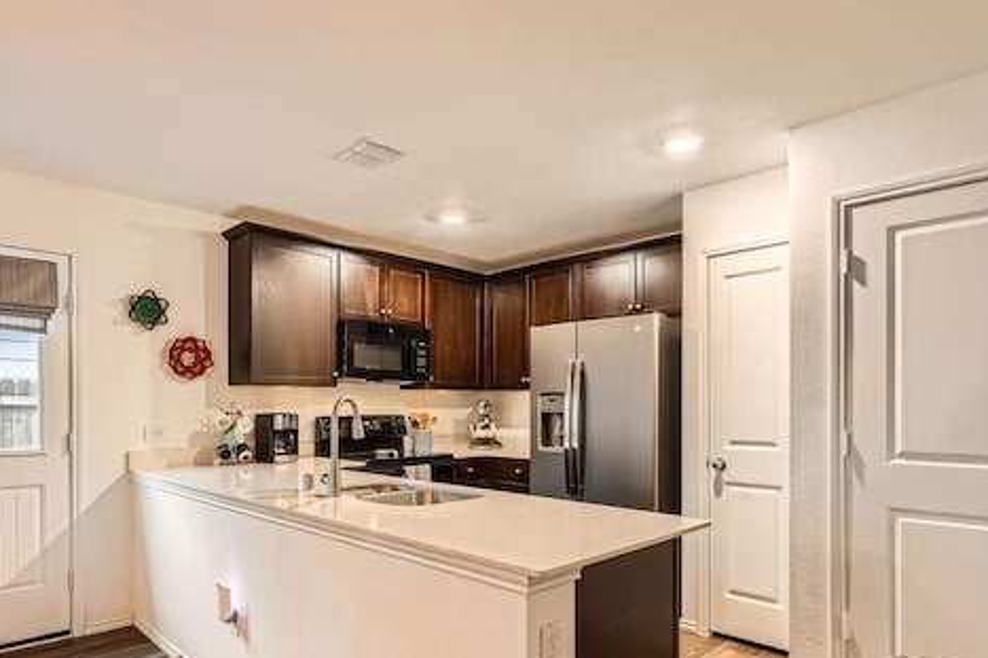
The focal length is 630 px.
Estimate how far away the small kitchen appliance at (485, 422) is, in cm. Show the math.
Endpoints: (480, 399), (490, 446)
Actual span ≈ 40.6 cm
Apparent span = √((490 - 480)² + (446 - 399)²) = 48 px
Depth = focal length × actual span / apparent span = 630 × 40.6 / 48 = 532.9 cm
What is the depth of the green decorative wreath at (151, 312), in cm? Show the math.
Endpoints: (127, 307), (169, 307)
Actual span ≈ 23.7 cm
Apparent span = 169 - 127 = 42 px
Depth = focal length × actual span / apparent span = 630 × 23.7 / 42 = 355.5 cm
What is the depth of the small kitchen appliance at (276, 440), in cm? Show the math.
Endpoints: (275, 412), (275, 462)
Actual span ≈ 31.8 cm
Apparent span = 462 - 412 = 50 px
Depth = focal length × actual span / apparent span = 630 × 31.8 / 50 = 400.7 cm
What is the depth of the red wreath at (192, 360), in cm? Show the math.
Endpoints: (165, 357), (214, 357)
Actual span ≈ 28.4 cm
Apparent span = 214 - 165 = 49 px
Depth = focal length × actual span / apparent span = 630 × 28.4 / 49 = 365.1 cm
